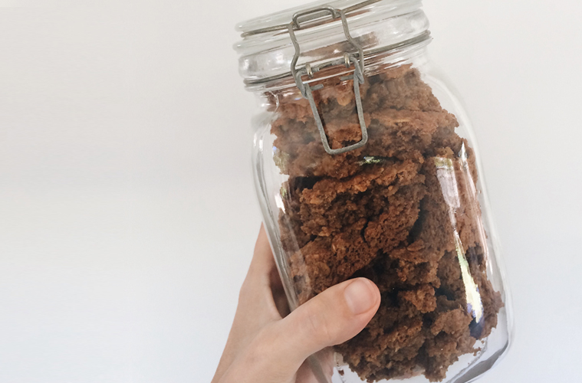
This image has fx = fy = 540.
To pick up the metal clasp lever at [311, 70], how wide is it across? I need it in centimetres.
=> roughly 2.9 cm
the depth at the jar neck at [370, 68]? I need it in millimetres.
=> It's roughly 255 mm from the lens.
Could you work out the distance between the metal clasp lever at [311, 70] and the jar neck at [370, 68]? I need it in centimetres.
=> roughly 3.3 cm
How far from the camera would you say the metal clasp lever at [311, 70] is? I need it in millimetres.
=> It's roughly 239 mm from the lens.
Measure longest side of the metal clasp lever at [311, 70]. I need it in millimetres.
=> I'd guess 65 mm.
